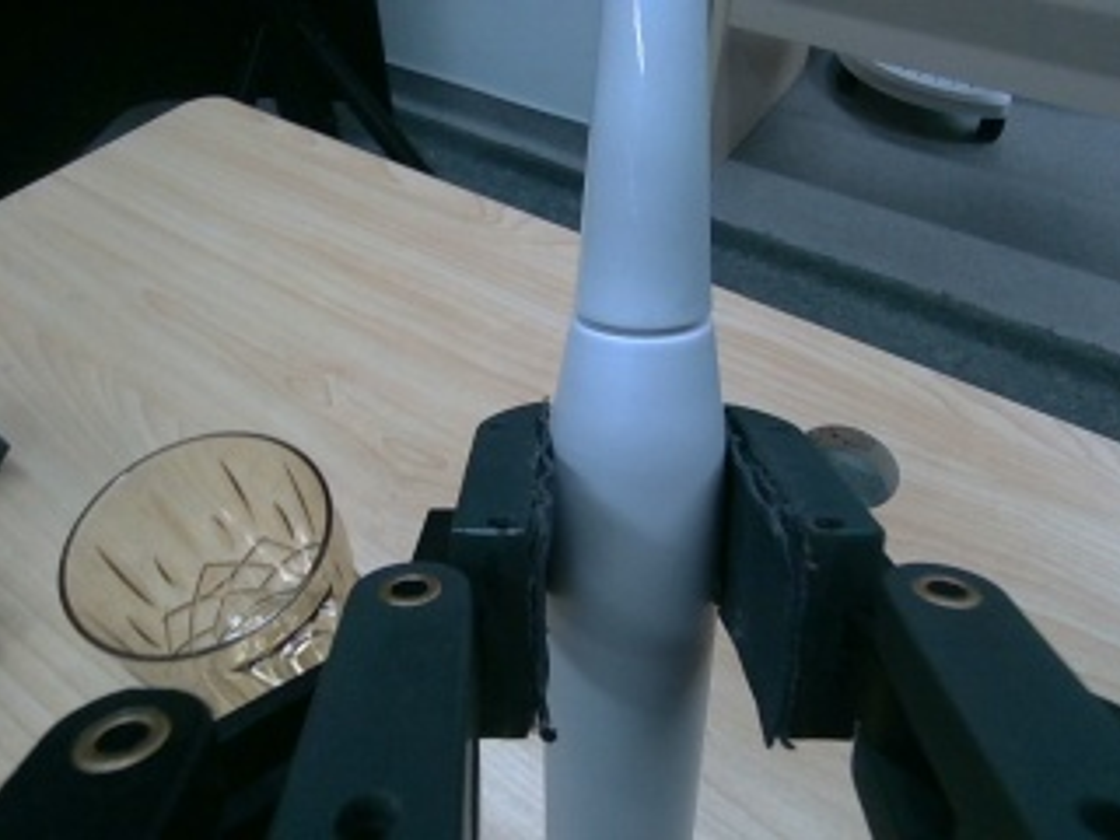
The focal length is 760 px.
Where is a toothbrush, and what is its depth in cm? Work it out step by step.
Pixel: (638, 421)
Edges: (550, 418), (722, 421)
Apparent span = √((722 - 550)² + (421 - 418)²) = 172 px
Real span ≈ 2.0 cm
Distance = focal length × real span / apparent span = 760 × 2.0 / 172 = 8.8 cm
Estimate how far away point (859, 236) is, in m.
1.40
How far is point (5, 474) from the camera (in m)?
0.36
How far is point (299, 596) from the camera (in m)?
0.21
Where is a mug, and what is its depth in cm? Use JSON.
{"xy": [208, 561], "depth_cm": 26.1}
